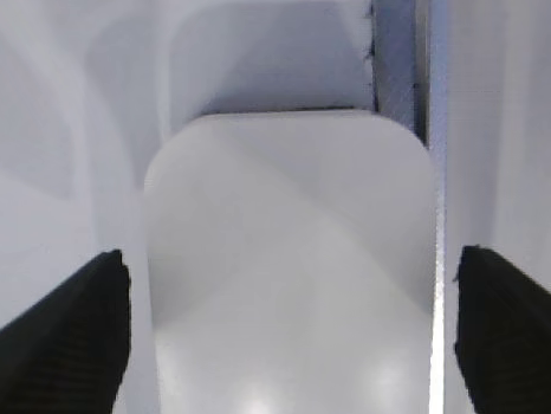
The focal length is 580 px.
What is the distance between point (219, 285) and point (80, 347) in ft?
0.137

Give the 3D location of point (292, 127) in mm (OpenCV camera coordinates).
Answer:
(4, -17, 122)

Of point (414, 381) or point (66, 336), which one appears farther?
point (414, 381)

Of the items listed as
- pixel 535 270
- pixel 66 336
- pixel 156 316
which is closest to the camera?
pixel 66 336

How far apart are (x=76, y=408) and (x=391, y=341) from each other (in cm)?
7.5

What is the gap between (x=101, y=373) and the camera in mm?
107

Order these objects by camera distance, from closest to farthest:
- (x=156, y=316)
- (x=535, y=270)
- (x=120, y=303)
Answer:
(x=120, y=303) < (x=156, y=316) < (x=535, y=270)

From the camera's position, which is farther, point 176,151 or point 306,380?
point 306,380

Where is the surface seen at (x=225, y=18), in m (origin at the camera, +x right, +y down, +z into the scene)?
(-0.012, -0.046, 0.138)

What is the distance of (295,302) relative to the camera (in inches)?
5.42

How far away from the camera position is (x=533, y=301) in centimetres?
9.4

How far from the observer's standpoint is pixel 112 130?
5.89 inches

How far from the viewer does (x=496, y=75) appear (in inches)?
5.97

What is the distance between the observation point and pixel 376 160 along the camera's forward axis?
126 mm

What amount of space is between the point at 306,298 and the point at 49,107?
0.080m

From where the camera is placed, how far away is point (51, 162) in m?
0.153

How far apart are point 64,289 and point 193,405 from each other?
0.194 ft

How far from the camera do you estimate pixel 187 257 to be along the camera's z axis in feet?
0.432

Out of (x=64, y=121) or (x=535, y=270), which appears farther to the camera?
(x=535, y=270)

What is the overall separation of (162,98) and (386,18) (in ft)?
0.193

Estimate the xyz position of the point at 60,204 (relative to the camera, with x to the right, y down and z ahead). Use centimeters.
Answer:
(-5.7, -0.1, 15.7)

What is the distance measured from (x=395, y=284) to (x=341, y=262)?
1.4 centimetres

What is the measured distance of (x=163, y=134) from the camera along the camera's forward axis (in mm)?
149
